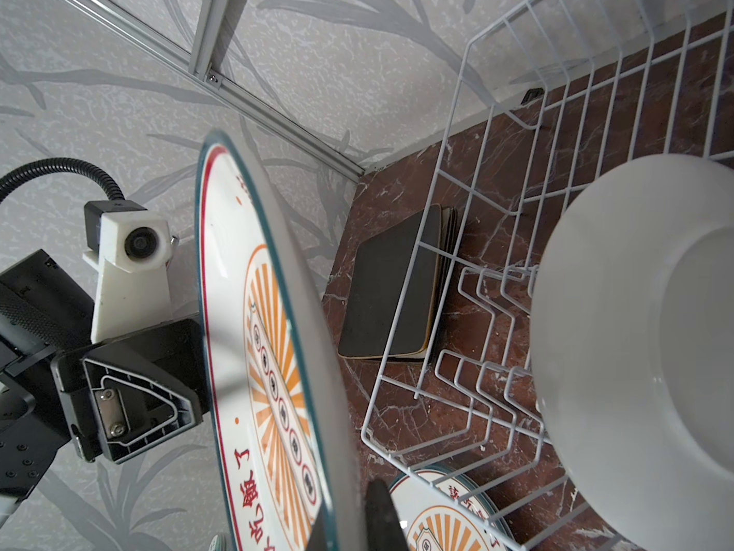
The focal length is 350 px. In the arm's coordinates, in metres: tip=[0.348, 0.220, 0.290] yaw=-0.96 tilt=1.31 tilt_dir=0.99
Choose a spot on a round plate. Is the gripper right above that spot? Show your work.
Round plate: at (690, 361)
Spot straight below the gripper: (604, 527)
Error right in the picture ≈ 0.062 m
Error up in the picture ≈ 0.055 m
Picture right, in the arm's axes = (cos(yaw), sin(yaw)) = (cos(-0.96), sin(-0.96)) = (0.574, -0.819)
Picture up, in the arm's axes = (-sin(yaw), cos(yaw)) = (0.819, 0.574)
Move = error right · picture right + error up · picture up = 0.062 · (0.574, -0.819) + 0.055 · (0.819, 0.574) = (0.081, -0.019) m
Target = tip + move = (0.348, 0.220) + (0.081, -0.019) = (0.429, 0.201) m
Length of the move = √(0.081² + (-0.019)²) = 0.083 m
Lined up (within 0.02 m)? 0.083 ≥ 0.02, so no
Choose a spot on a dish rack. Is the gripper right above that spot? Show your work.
Dish rack: at (480, 395)
Spot straight below the gripper: (604, 527)
Error right in the picture ≈ -0.131 m
Error up in the picture ≈ 0.133 m
Picture right, in the arm's axes = (cos(yaw), sin(yaw)) = (cos(-0.96), sin(-0.96)) = (0.574, -0.819)
Picture up, in the arm's axes = (-sin(yaw), cos(yaw)) = (0.819, 0.574)
Move = error right · picture right + error up · picture up = -0.131 · (0.574, -0.819) + 0.133 · (0.819, 0.574) = (0.034, 0.184) m
Target = tip + move = (0.348, 0.220) + (0.034, 0.184) = (0.382, 0.404) m
Length of the move = √(0.034² + 0.184²) = 0.187 m
Lined up (within 0.02 m)? 0.187 ≥ 0.02, so no
